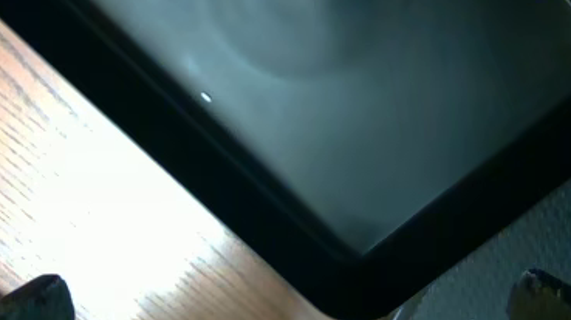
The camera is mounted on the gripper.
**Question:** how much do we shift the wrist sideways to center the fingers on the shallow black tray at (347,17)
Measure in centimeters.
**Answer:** 2.7 cm to the right

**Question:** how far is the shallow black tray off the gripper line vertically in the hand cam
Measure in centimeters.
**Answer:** 1.3 cm up

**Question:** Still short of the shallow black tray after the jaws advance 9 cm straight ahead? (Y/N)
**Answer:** Y

